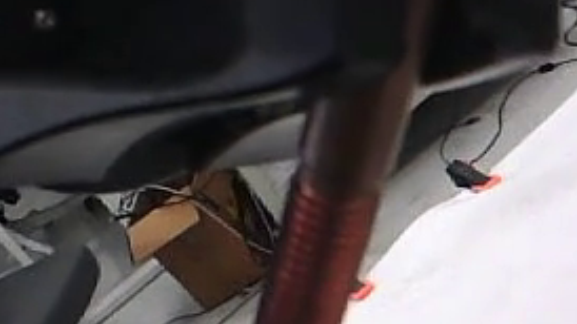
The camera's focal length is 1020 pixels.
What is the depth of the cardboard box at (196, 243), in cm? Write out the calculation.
Real size ~ 31.2 cm
Opposite edges: (134, 261), (254, 227)
Size in pixels = sqrt((254 - 134)**2 + (261 - 227)**2) = 125 px
Depth = focal length * real size / size in pixels = 1020 * 31.2 / 125 = 254.6 cm
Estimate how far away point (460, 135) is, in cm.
253.3
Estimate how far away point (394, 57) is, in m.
0.098
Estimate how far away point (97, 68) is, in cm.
11.8
